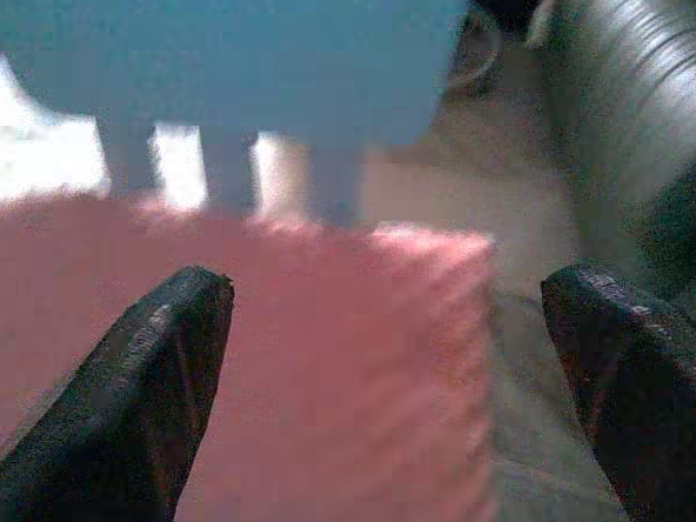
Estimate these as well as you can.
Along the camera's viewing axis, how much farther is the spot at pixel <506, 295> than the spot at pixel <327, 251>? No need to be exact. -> 497 mm
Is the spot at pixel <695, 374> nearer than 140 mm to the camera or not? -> yep
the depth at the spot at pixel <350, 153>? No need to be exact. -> 354 mm
